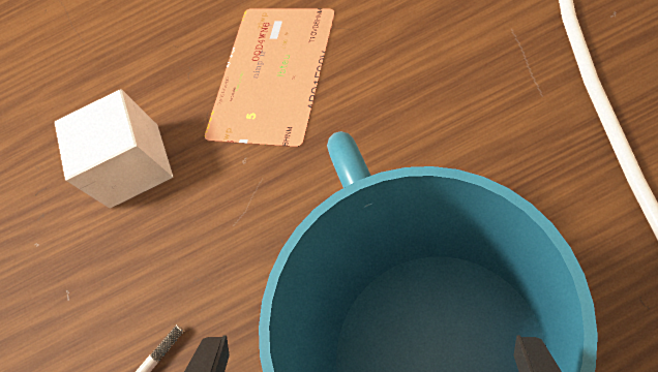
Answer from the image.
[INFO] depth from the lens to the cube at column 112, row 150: 25.6 cm
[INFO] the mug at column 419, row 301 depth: 22.6 cm
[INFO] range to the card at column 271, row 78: 29.6 cm
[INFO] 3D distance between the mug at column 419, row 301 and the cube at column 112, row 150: 15.1 cm
